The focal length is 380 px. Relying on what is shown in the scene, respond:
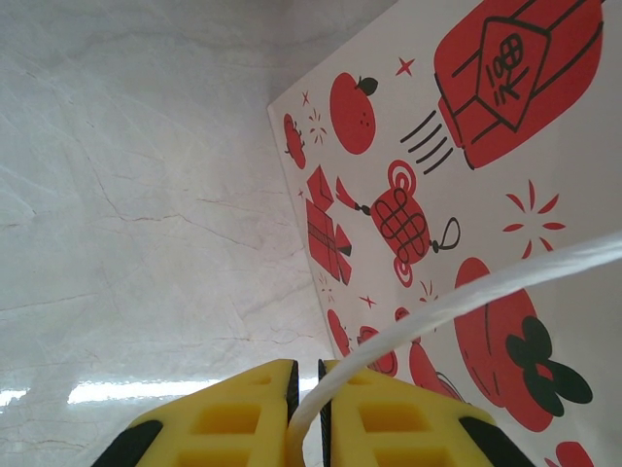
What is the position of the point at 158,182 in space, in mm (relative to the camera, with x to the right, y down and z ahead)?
(-97, -34, 251)

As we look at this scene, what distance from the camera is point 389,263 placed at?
0.637 ft

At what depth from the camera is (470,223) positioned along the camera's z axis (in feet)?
0.442

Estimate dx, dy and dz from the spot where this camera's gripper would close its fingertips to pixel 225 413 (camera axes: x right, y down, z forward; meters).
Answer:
(-0.015, -0.002, -0.023)

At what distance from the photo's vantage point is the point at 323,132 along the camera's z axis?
21.5cm

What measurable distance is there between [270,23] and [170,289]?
0.201 metres

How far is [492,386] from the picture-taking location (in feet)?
0.501

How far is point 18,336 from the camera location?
0.740 feet

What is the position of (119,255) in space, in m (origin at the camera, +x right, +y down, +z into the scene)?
(-0.120, 0.013, 0.244)

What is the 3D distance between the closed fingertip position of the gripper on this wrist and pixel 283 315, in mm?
201

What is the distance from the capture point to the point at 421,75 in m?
0.137

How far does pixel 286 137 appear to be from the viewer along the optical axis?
0.266 meters

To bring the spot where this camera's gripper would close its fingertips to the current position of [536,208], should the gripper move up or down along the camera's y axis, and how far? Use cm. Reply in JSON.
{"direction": "up", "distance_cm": 4.3}

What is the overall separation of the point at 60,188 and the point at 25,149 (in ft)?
0.092

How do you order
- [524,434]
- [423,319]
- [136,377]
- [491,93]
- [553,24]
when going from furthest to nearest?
[136,377] → [524,434] → [491,93] → [553,24] → [423,319]

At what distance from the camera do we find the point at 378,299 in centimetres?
21.7

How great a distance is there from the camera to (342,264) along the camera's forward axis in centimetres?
24.5

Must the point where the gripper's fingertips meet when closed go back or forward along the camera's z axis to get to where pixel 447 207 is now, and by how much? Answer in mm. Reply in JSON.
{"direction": "forward", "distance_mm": 52}

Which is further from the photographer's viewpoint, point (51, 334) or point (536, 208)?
point (51, 334)

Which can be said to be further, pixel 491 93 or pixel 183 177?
pixel 183 177

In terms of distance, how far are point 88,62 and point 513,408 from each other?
0.941 feet

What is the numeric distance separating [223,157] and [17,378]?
0.610 feet

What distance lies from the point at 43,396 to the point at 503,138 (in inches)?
11.09

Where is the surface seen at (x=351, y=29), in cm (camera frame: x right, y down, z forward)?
(3.6, -16.1, 29.8)

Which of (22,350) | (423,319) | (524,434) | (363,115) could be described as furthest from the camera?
(22,350)

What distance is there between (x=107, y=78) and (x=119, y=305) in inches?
5.64

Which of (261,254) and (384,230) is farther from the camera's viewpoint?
(261,254)
